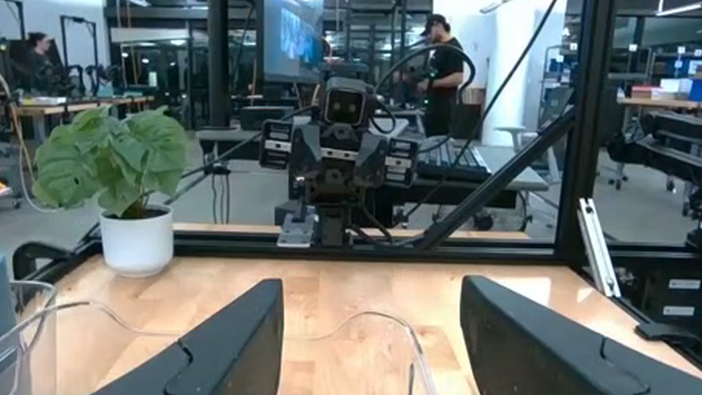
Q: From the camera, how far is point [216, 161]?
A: 1215 millimetres.
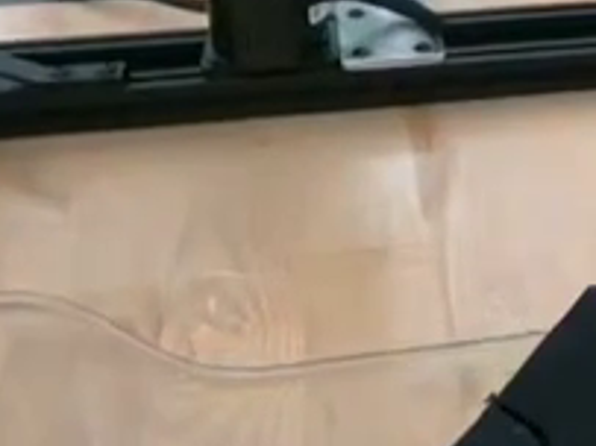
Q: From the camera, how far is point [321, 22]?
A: 462 millimetres.
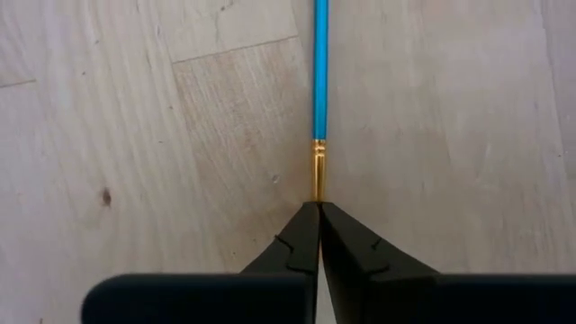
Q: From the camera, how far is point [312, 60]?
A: 112 millimetres.
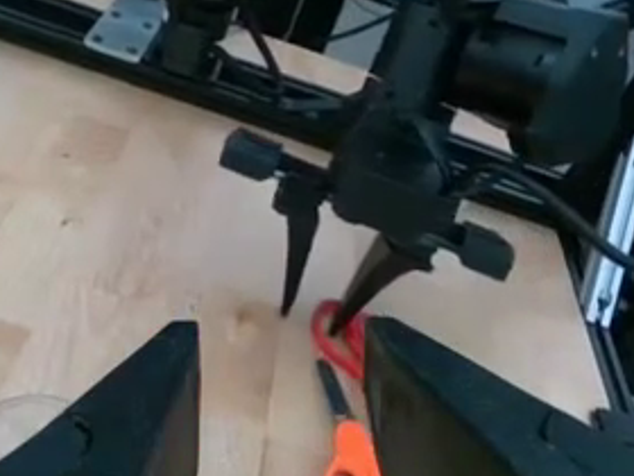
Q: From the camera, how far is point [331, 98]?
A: 668 millimetres.
